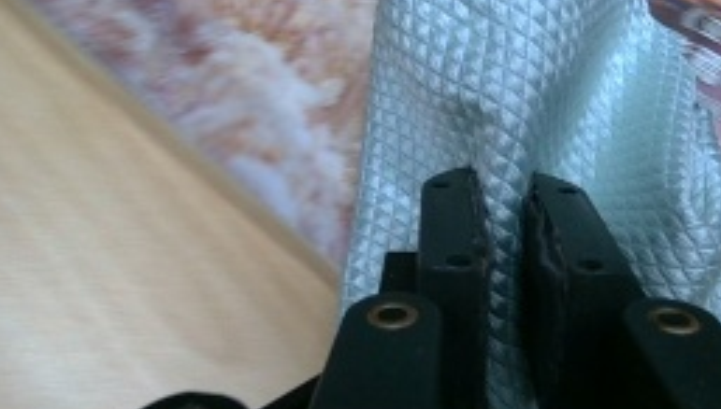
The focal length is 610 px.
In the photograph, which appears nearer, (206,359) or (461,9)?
(461,9)

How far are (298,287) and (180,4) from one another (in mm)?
67

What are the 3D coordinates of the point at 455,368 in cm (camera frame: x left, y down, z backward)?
(-1.2, 2.0, -7.3)

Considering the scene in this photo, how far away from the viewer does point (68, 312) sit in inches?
4.72

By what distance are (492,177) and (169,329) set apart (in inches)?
2.62

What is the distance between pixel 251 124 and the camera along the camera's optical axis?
13.1 centimetres

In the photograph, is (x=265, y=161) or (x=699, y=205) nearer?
(x=699, y=205)

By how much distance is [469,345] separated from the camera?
7.2 cm

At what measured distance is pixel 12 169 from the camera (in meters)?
0.129

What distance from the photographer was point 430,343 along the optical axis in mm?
62

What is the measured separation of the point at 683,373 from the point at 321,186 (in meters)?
0.084

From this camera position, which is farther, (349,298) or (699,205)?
(349,298)

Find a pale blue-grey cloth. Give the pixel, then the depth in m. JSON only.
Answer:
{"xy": [528, 65], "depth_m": 0.093}

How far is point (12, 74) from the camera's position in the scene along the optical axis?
135 millimetres

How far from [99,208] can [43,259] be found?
0.013 m

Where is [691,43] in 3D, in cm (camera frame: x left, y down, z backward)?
(-7.9, -3.9, -13.6)

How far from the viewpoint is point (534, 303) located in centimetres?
8.2

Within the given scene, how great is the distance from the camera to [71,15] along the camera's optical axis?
0.452ft
